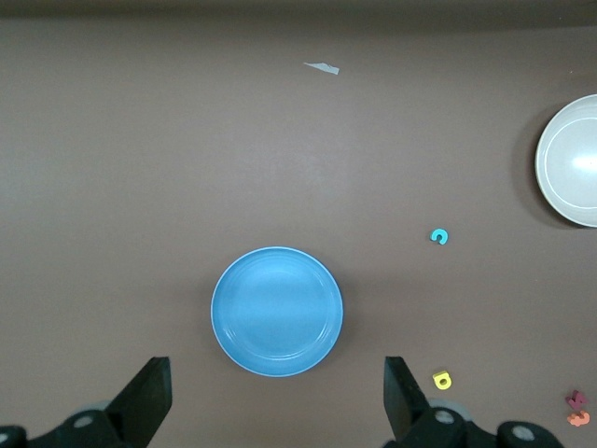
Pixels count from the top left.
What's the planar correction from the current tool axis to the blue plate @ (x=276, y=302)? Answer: left: 1.1 inches, then down: 3.4 inches
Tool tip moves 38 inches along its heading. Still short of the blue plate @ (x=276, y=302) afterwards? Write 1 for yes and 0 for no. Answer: 0
